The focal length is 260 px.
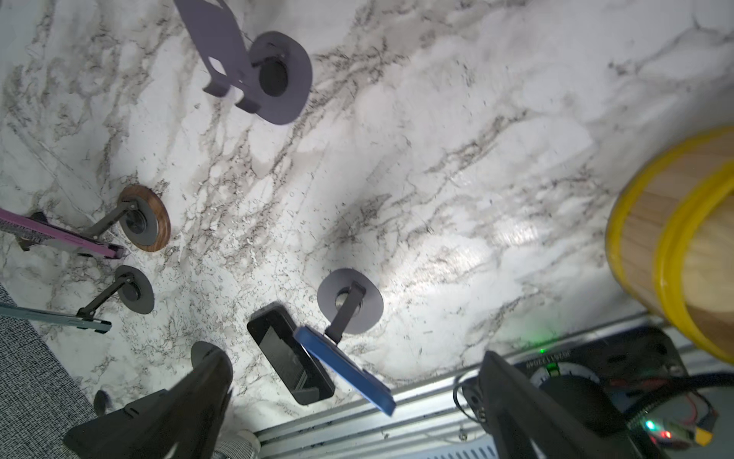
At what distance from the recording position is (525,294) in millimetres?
270

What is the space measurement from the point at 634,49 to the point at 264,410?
0.596m

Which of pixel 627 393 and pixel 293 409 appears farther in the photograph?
pixel 293 409

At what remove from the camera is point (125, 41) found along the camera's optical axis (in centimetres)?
32.4

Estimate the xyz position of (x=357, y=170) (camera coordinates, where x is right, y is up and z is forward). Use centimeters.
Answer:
(0.0, 5.4, 28.4)

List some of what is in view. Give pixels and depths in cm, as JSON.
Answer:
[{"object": "blue-backed phone", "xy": [345, 370], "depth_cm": 13.6}]

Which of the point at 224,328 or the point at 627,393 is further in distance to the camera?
the point at 224,328

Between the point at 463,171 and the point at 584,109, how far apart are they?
10.6 centimetres

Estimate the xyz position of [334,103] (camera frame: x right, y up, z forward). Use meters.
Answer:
(-0.024, 0.119, 0.274)

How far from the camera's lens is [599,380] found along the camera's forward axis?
0.856 ft

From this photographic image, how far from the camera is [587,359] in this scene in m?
0.261

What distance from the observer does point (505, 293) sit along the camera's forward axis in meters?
0.275

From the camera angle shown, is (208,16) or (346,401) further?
(346,401)

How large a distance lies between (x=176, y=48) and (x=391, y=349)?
434 mm

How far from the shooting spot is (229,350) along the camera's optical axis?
40.6 cm

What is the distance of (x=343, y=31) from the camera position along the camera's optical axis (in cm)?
25.5

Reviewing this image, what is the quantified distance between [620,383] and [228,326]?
48.0cm

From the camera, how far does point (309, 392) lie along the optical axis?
1.216 feet
